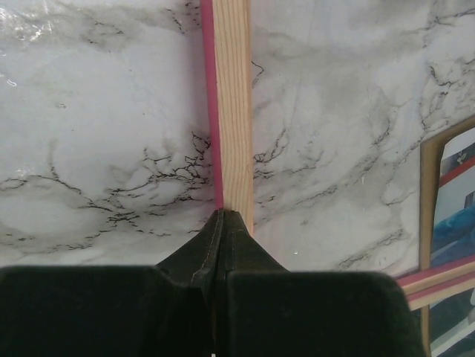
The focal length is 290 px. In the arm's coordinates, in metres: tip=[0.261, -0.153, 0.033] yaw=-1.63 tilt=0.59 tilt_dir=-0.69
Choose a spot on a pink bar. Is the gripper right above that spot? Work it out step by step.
Pink bar: at (218, 190)
Going straight down, the gripper lands at: (215, 201)
Gap right in the image ≈ 0.000 m
Gap up in the image ≈ 0.009 m
Image right, in the arm's axes = (cos(yaw), sin(yaw)) = (cos(-1.63), sin(-1.63)) = (-0.059, -0.998)
Image up, in the arm's axes = (-sin(yaw), cos(yaw)) = (0.998, -0.059)
Move = gap right × image right + gap up × image up = 0.000 × (-0.059, -0.998) + 0.009 × (0.998, -0.059) = (0.009, -0.001) m
Target = tip + move = (0.261, -0.153) + (0.009, -0.001) = (0.270, -0.154) m
Length of the move = √(0.009² + (-0.001)²) = 0.009 m
Lined up (within 0.02 m)? 0.009 < 0.02, so yes
